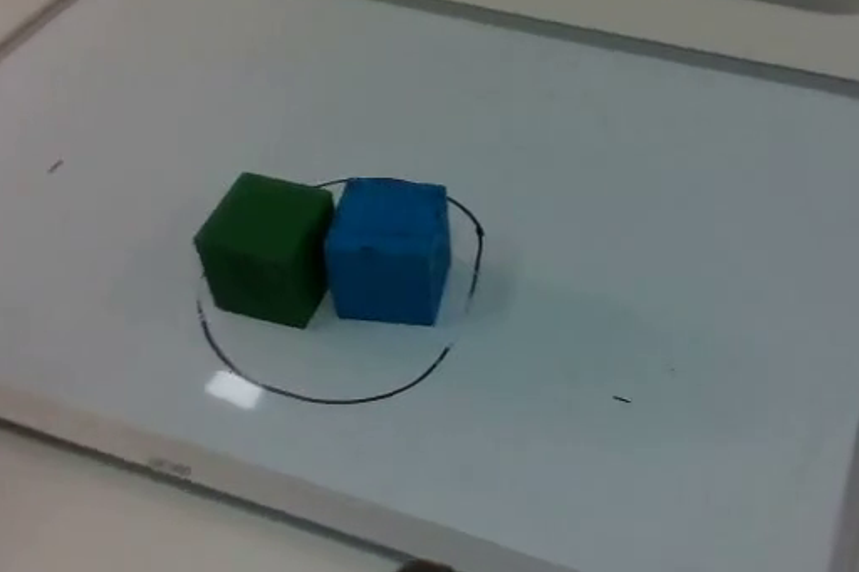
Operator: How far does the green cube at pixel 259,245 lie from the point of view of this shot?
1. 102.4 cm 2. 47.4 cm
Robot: 2
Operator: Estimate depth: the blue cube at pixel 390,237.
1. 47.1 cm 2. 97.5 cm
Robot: 1
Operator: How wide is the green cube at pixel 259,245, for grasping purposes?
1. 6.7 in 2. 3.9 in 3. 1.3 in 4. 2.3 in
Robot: 4
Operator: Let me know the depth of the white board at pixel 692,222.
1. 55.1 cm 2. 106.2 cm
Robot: 1
